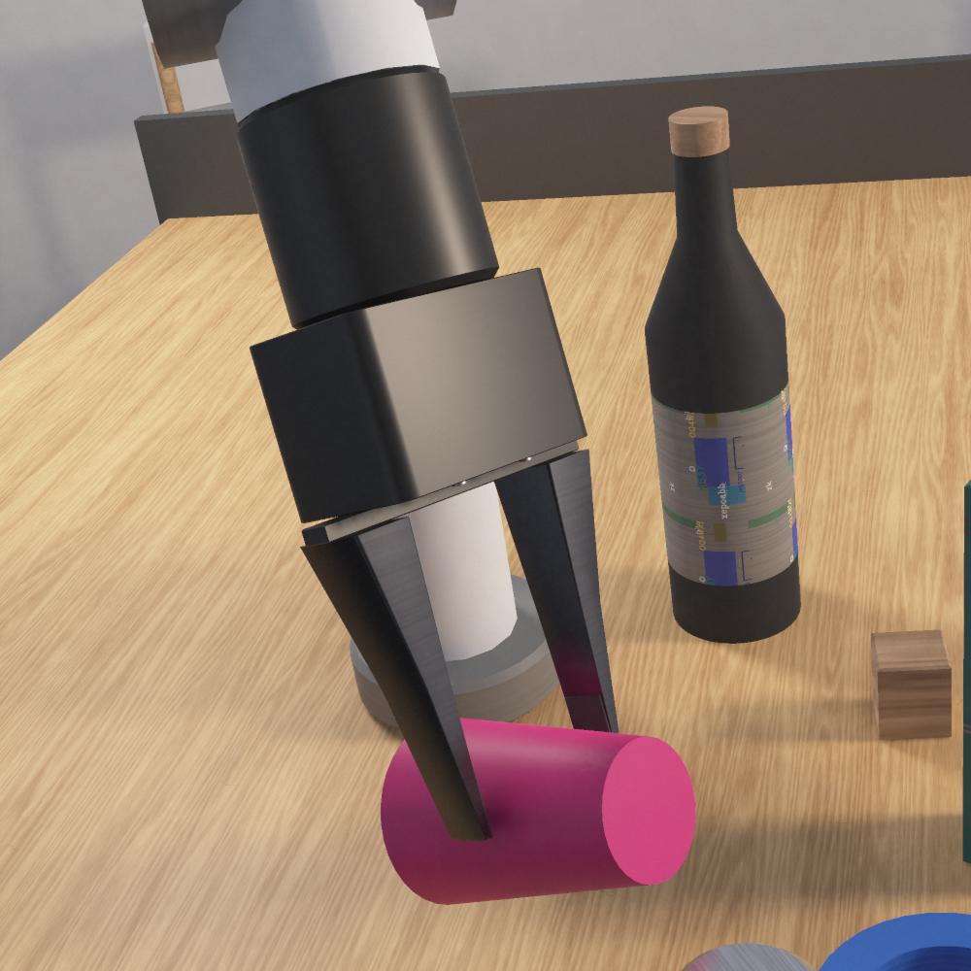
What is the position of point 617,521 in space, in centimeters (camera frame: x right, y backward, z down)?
(8.8, -104.8, 2.4)

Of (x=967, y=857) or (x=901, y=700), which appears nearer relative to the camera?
(x=967, y=857)

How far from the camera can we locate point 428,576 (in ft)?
2.78

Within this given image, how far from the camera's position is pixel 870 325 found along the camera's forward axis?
49.65 inches

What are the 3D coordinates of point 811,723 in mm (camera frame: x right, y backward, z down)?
(174, -835, 127)

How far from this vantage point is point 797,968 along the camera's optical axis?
51.6 centimetres

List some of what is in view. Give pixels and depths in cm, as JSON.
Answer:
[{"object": "block", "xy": [911, 685], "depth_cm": 79.5}, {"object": "bottle", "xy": [721, 408], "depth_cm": 83.5}]

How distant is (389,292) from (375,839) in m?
0.39

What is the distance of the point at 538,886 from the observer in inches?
21.25

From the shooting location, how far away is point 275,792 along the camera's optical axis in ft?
2.79

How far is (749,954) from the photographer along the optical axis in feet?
1.72

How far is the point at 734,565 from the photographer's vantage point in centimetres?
88.3

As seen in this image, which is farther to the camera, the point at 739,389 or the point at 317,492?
the point at 739,389

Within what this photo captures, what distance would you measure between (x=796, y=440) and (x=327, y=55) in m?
0.68

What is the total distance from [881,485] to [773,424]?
8.72 inches

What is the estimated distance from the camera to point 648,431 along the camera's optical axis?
1156 mm

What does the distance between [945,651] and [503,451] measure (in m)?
0.37

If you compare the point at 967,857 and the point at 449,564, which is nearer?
the point at 967,857
